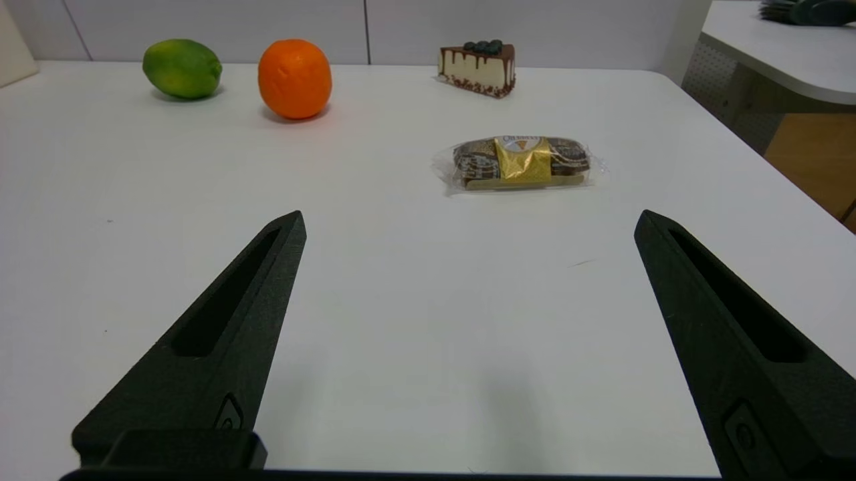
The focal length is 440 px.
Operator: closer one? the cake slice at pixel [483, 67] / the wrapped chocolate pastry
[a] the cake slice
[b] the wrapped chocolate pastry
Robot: b
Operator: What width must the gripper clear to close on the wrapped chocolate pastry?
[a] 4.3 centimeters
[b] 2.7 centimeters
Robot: a
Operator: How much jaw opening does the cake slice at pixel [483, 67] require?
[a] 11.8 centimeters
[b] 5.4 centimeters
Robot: b
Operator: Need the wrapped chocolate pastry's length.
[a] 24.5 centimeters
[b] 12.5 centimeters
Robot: b
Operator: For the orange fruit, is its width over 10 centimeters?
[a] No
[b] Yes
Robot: a
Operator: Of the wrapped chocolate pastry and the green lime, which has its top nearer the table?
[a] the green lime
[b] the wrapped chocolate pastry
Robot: b
